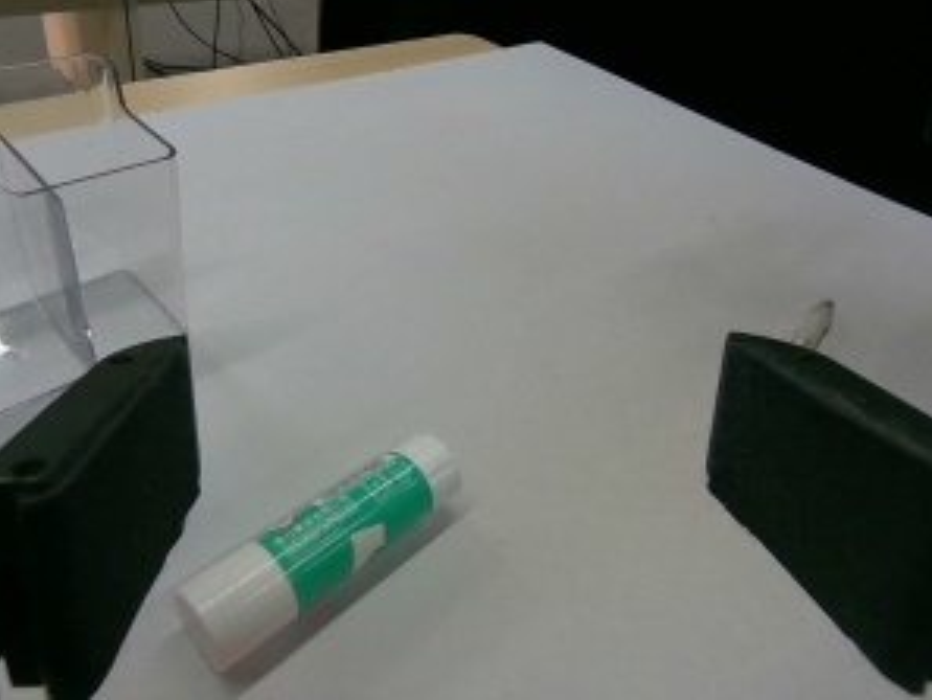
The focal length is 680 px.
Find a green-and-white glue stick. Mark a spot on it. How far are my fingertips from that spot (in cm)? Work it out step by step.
Where the fingertips would meet: pixel (459, 369), depth: about 11.4 cm
Green-and-white glue stick: pixel (318, 569), depth: about 19.8 cm
Forward = object depth - fingertip depth = 19.8 - 11.4 = 8.4 cm
Right of the fingertips: about -3.4 cm
Down from the fingertips: about 6.4 cm
Straight-line distance = sqrt(forward^2 + right^2 + down^2) = sqrt(8.4^2 + (-3.4)^2 + 6.4^2) = 11.1 cm
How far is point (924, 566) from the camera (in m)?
0.066
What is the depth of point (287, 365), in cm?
28.8
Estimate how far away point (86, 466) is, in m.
0.066
